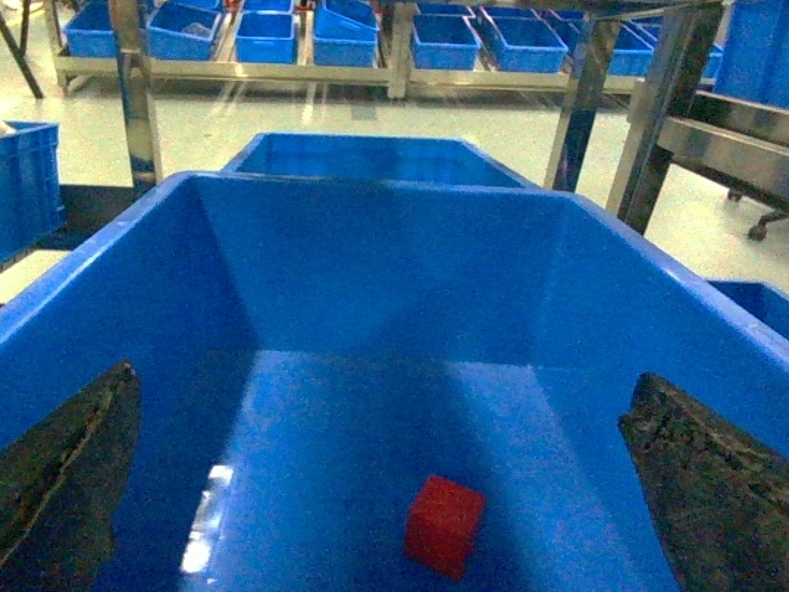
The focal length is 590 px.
If I want the fingers aimed exactly at the red magnetic block, how do I shift them without going forward? I need it in inches.
=> 2.0 right, then 8.9 down
How big is the sideways gap from the hand to the blue bin, and which way? I need it in inches.
=> 4.8 left
if the hand moves 11 inches straight ahead, does it still fall short of the red magnetic block
Return a boolean.
=> False
What's the forward offset of the blue bin from the fingertips along the tool axis? I need it in inches. Digits only.
=> 14.9
